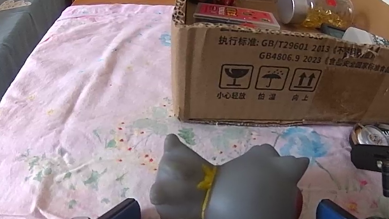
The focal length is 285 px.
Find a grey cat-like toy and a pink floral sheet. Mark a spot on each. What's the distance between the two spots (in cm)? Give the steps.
Grey cat-like toy: at (232, 192), depth ≈ 12.4 cm
Pink floral sheet: at (87, 92), depth ≈ 21.2 cm
Difference in the image plane ≈ 13.2 cm
Depth difference = 21.2 - 12.4 = 8.8 cm
Total distance = √(difference in the image plane² + depth difference²) = √(13.2² + 8.8²) = 15.9 cm
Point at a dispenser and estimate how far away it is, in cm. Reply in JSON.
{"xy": [380, 135], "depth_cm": 21.2}
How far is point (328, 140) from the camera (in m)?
0.211
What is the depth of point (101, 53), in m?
0.253
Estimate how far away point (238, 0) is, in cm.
35.9
